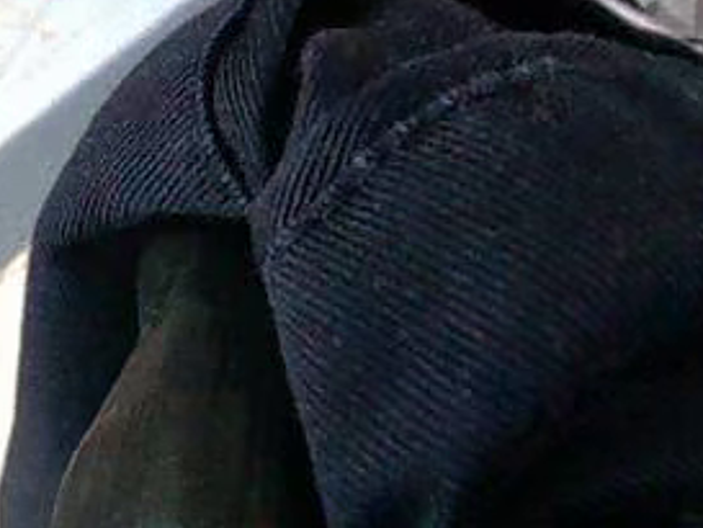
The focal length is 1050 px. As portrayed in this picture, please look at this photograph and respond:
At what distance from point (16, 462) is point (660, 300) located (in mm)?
78

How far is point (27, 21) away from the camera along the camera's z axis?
0.428m

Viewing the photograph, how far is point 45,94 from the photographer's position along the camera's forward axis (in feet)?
1.236

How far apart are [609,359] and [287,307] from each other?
1.8 cm

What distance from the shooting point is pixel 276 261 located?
6.2 centimetres

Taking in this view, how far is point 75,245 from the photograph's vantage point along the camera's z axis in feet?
0.292

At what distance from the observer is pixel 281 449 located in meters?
0.063

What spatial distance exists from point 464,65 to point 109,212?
0.111 ft

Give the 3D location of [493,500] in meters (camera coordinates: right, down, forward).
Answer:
(0.007, 0.013, 0.059)

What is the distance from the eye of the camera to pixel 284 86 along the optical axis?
0.076m

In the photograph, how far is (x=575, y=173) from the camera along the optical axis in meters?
0.061

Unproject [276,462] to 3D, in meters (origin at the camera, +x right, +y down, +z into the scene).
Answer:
(-0.004, 0.011, 0.062)

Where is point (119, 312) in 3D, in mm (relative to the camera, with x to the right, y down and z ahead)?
(-21, 4, 93)

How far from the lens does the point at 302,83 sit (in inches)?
2.88

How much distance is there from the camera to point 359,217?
0.198ft

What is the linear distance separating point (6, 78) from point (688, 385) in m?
0.383
